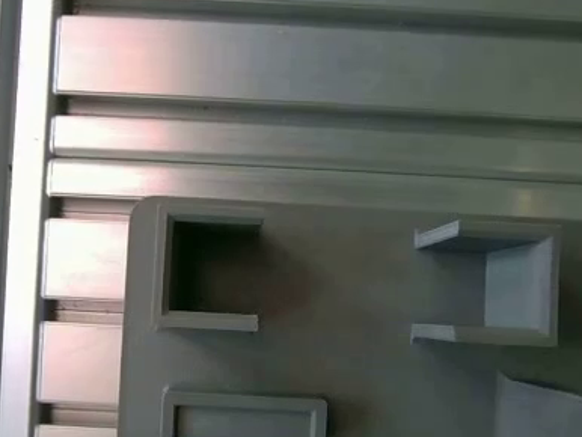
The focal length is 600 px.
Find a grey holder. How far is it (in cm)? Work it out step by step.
Position in the image: (516, 278)
Endpoints: (484, 342), (488, 222)
Apparent size = √((488 - 484)² + (342 - 222)²) = 120 px
Physical size ≈ 3.8 cm
Depth = focal length · physical size / apparent size = 600 · 3.8 / 120 = 19.0 cm
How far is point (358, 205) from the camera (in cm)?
23.1
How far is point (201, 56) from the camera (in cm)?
23.1
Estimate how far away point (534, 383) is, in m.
0.21
